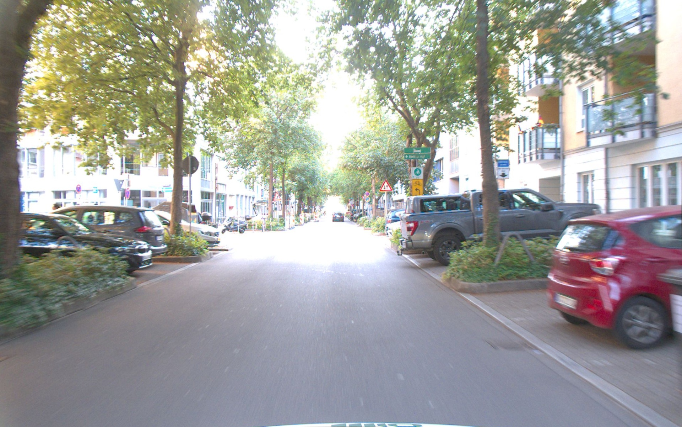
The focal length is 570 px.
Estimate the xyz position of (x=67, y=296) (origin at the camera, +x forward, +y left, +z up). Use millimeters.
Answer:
(9167, 4462, -1321)

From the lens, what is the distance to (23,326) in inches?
295

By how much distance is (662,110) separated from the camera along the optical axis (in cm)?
1588

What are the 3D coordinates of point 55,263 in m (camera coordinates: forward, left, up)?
(10.88, 5.52, -0.96)

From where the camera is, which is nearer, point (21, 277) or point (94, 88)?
point (21, 277)

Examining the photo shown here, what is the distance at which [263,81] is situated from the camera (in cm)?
2200

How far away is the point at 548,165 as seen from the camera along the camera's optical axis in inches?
961

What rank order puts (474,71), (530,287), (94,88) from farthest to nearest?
(94,88), (474,71), (530,287)

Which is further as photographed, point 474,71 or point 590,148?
point 590,148

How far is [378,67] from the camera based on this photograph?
1103 centimetres

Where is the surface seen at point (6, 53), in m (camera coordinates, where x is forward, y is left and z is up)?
(8.41, 4.99, 2.18)

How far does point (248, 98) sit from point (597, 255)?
61.2 feet

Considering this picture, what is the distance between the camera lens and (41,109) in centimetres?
1633

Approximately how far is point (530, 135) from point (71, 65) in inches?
678

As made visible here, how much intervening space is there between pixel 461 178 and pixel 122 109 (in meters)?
26.5

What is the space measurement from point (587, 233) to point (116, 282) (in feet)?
28.1

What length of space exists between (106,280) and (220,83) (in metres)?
12.5

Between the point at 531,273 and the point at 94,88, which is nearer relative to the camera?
the point at 531,273

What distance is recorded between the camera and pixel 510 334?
732 centimetres

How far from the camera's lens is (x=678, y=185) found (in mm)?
15531

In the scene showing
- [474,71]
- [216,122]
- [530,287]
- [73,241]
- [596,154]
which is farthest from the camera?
[216,122]

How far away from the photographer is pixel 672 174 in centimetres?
1607

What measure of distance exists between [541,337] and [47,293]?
6979 millimetres
